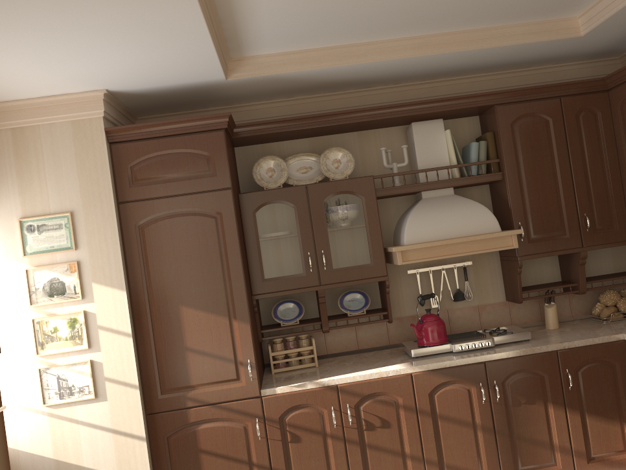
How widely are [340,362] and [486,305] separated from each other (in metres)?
1.03

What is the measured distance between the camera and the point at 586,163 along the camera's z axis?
347cm

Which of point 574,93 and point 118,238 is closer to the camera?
point 118,238

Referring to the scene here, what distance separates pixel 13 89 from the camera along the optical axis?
2766 millimetres

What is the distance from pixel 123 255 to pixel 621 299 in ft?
9.66

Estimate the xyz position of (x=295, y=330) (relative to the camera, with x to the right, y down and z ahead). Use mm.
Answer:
(-109, 609, 3655)

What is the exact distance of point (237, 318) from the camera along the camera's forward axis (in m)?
3.04

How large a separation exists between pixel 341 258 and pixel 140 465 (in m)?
1.54

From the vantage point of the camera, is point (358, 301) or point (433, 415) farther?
point (358, 301)

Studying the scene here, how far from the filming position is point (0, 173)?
2.97 m

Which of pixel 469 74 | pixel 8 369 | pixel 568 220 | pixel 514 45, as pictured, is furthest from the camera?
pixel 469 74

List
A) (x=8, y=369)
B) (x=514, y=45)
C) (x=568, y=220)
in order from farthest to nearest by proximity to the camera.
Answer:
(x=568, y=220)
(x=514, y=45)
(x=8, y=369)

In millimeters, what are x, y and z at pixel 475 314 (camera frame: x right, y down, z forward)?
(1052, 514, 3702)

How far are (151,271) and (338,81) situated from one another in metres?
1.54

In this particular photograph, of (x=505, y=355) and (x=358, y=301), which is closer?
(x=505, y=355)

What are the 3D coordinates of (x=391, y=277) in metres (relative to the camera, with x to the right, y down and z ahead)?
(0.51, 0.27, 3.69)

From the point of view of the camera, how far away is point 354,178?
11.1 ft

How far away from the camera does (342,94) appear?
12.1 feet

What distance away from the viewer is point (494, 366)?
3100 mm

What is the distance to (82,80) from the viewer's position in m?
2.77

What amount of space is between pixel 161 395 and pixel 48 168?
1.32 metres

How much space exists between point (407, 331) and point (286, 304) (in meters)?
0.81

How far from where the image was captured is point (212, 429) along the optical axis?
3028 millimetres
